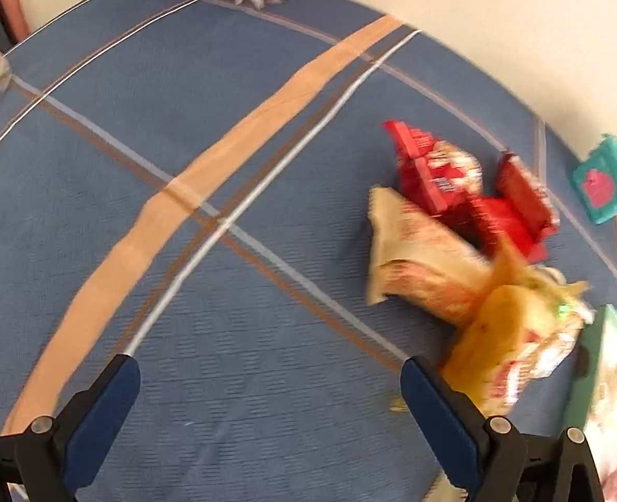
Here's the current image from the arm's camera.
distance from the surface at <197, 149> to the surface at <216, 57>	11 centimeters
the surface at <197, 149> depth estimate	19 centimeters
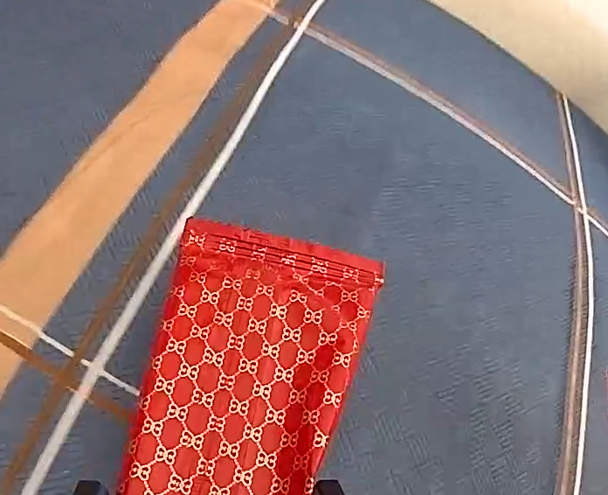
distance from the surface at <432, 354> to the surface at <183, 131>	13 centimeters
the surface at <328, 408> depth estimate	12 centimeters
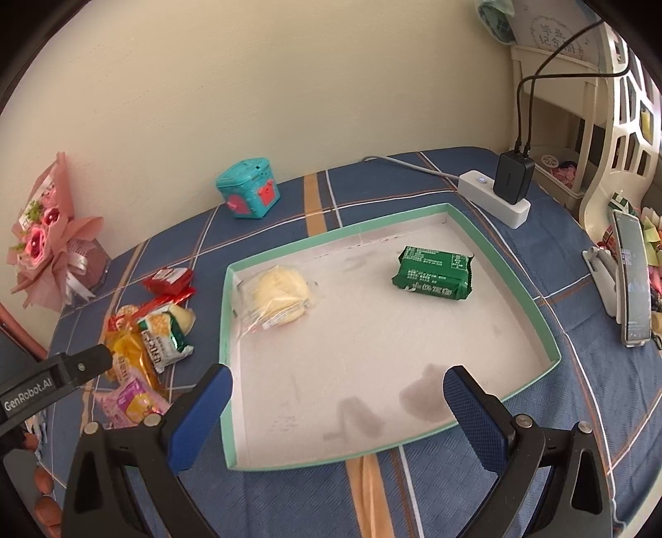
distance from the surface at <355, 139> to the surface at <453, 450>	51 centimeters
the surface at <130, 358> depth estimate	21 centimeters
